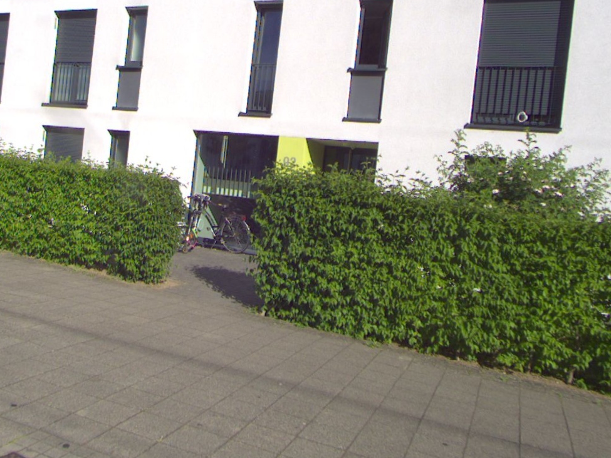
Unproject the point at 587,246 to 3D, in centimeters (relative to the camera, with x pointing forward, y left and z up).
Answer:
(596, -245, -14)

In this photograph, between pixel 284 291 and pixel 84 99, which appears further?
pixel 84 99

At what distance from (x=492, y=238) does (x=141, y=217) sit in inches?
166

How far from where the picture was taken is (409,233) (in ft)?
21.1

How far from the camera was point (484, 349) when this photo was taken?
6.37 m

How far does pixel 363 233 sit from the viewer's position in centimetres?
664

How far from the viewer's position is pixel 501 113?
459 inches

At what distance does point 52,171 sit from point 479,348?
20.7ft

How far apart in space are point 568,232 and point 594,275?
0.42 metres

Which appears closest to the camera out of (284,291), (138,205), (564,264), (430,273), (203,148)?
(564,264)

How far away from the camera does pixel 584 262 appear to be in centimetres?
597

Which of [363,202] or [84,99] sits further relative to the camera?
[84,99]

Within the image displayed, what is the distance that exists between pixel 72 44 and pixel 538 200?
39.8 ft

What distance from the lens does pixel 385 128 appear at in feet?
39.6

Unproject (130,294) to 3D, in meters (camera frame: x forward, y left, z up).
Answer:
(7.23, 2.09, -0.76)

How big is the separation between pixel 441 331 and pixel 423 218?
1.22m

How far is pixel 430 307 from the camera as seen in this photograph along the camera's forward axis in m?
6.46

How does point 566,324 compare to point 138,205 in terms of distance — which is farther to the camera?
point 138,205

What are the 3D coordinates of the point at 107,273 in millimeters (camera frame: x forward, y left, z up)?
(8714, 2878, -632)

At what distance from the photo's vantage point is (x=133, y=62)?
1422cm

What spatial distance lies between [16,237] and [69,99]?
22.0 ft

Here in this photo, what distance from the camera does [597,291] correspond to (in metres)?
5.99

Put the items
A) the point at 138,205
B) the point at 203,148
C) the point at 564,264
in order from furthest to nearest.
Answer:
the point at 203,148, the point at 138,205, the point at 564,264
